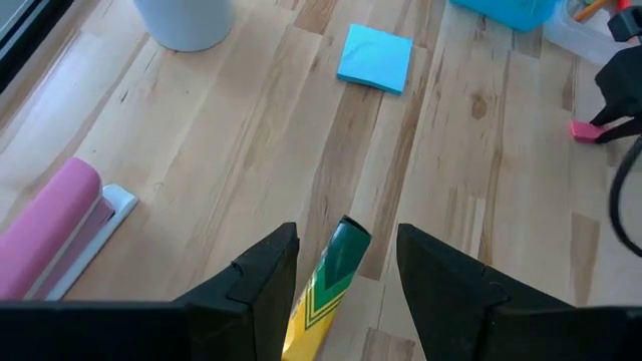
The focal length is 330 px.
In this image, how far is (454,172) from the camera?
0.349 m

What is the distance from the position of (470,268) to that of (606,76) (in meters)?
0.370

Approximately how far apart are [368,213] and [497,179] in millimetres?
150

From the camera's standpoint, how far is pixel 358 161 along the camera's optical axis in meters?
0.341

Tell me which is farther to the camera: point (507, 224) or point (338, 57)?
point (338, 57)

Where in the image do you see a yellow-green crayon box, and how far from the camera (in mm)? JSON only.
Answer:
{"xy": [326, 286], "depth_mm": 231}

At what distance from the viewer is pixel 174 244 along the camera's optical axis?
0.967 ft

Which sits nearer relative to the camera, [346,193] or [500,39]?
[346,193]

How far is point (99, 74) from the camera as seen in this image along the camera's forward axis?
1.106 feet

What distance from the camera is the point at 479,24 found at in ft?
1.376

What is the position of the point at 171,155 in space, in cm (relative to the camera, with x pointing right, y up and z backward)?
(-15.0, 2.8, -32.0)

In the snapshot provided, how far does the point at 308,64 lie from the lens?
372 mm

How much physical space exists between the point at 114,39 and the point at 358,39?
272mm

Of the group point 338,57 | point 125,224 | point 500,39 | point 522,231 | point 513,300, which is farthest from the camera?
point 500,39

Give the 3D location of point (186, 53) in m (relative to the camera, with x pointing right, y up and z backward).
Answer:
(-0.152, 0.144, -0.358)

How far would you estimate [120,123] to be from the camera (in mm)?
323

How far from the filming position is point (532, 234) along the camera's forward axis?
0.337 m

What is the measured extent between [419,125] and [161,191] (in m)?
0.277
